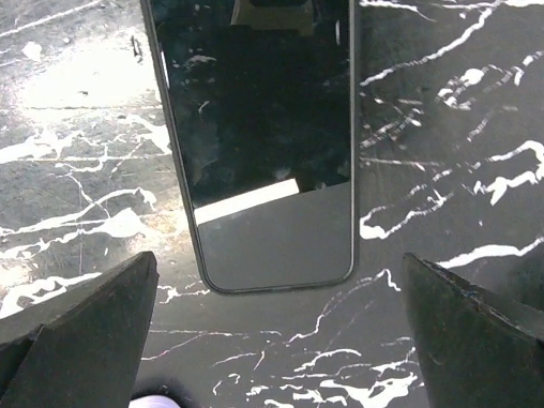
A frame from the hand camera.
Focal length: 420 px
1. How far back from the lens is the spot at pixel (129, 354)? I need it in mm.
122 mm.
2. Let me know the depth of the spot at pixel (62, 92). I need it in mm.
167 mm.
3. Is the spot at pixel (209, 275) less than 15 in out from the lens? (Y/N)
Y.
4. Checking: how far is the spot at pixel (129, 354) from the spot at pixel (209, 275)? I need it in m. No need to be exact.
0.09 m.
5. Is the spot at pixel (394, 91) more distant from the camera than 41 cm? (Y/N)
N.
